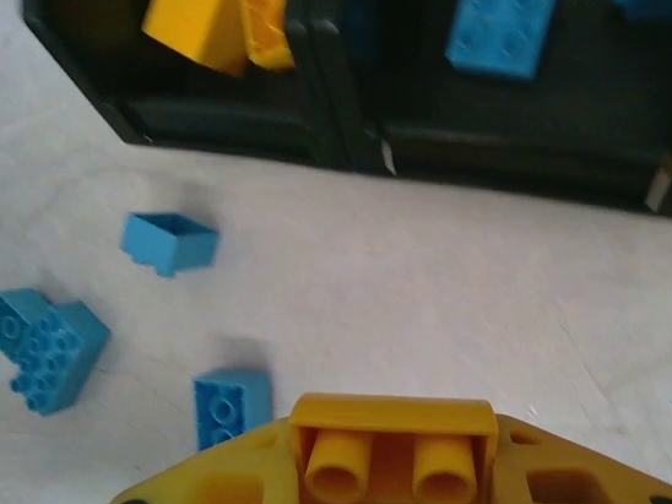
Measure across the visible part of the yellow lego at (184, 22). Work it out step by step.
Actual size ≈ 4.1 cm
Endpoints: (144, 22), (240, 22)
Apparent size = 240 − 144 = 96 px
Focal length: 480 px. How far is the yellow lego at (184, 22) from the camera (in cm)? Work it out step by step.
Distance from the camera = focal length × actual size / apparent size = 480 × 4.1 / 96 = 20.5 cm
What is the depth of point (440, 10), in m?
0.20
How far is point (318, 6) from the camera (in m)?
0.14
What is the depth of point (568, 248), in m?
0.19
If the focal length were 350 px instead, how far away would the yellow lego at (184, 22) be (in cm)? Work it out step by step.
Distance from the camera = focal length × actual size / apparent size = 350 × 4.1 / 96 = 14.9 cm
